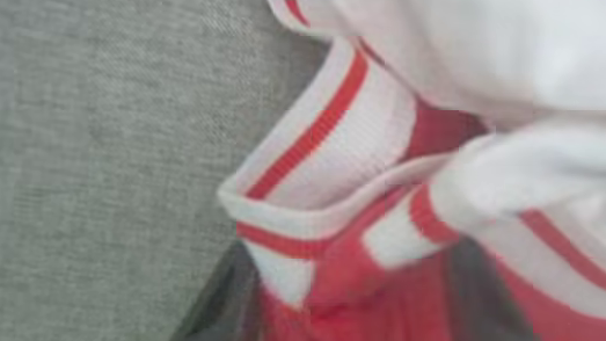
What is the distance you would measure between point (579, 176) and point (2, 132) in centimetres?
11.8

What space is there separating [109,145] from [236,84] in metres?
0.033

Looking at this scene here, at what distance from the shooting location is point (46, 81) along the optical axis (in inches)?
5.35

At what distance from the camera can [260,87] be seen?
0.477ft

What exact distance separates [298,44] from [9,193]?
0.074 metres

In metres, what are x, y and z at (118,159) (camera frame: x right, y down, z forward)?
(-0.042, -0.002, 0.136)

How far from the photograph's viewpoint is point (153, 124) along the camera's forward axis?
13.9 cm

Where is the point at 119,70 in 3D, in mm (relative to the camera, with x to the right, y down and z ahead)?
(-42, -23, 139)

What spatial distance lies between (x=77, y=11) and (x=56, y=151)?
33mm

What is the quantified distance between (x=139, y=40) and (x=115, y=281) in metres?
0.056

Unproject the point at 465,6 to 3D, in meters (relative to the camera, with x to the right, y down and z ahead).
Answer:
(0.024, -0.024, 0.083)

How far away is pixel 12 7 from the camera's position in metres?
0.137

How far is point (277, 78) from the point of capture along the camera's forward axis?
5.77 inches

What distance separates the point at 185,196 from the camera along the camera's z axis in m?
0.138

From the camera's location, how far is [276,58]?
0.147m

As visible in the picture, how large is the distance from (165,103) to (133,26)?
0.77 inches

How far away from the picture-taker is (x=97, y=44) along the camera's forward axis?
139 mm

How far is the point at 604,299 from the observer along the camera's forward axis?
10.3 cm
